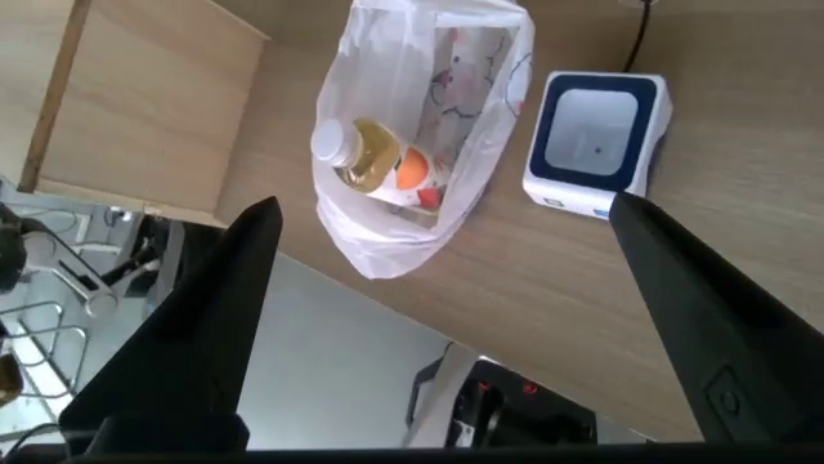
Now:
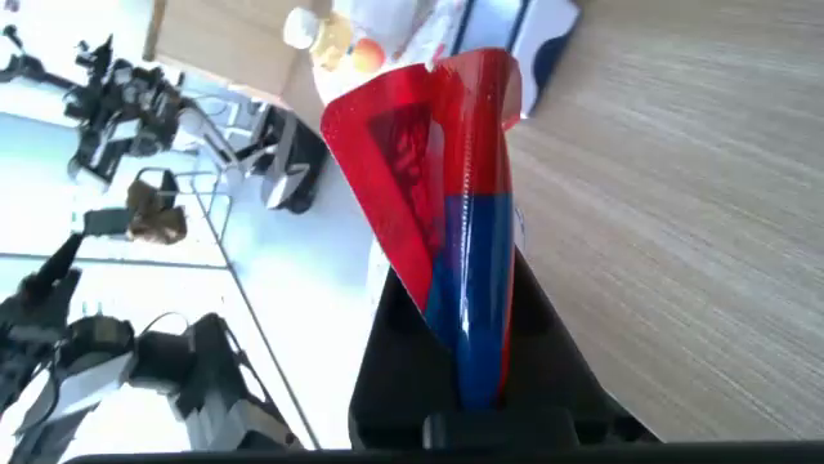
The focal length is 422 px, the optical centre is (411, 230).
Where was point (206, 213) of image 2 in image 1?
[48, 355]
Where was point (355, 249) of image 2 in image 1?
[277, 366]
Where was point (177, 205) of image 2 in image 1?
[4, 352]
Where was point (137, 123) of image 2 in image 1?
out of view
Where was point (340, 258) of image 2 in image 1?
[258, 381]
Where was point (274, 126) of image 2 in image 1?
[152, 239]
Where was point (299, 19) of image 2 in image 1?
[338, 132]
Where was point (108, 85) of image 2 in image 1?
out of view
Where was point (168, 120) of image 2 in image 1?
[7, 252]
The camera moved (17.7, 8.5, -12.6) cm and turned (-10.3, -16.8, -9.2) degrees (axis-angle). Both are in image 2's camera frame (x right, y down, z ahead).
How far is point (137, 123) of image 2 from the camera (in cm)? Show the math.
In image 1: out of view, so can't triangulate
Depth ≈ 149.8 cm
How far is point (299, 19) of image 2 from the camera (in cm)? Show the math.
In image 1: (338, 132)
Lens distortion: small
Corrected for the turn = (338, 132) rotated by (10.3, 16.8, 9.2) degrees = (486, 47)
Parallax in x = 486 - 299 = 187 px
Pixels from centre = 486 - 411 = 75 px
Depth = (focal length * move right - pixels from centre * move ahead) / parallax = (422 * 17.7 - 75 * (-12.6)) / 187 = (7469.4 - (-945)) / 187 = 8414.4 / 187 = 45.0 cm
